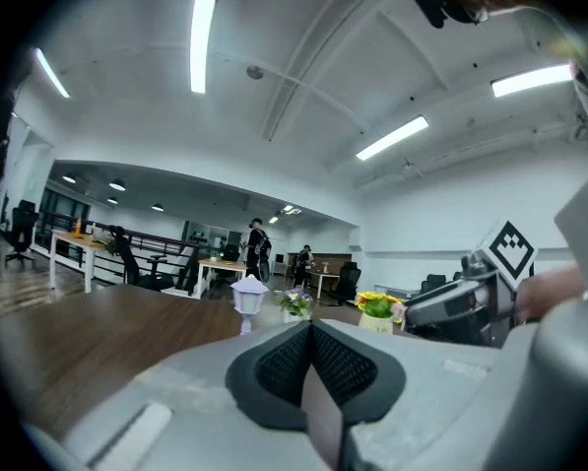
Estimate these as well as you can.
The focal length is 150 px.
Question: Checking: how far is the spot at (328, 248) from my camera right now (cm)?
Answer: 437

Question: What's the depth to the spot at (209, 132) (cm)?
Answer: 232

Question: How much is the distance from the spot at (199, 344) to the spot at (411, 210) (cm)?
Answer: 335

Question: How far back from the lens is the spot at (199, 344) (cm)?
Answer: 28

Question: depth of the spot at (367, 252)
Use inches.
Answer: 126

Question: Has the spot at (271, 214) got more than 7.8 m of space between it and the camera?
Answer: No

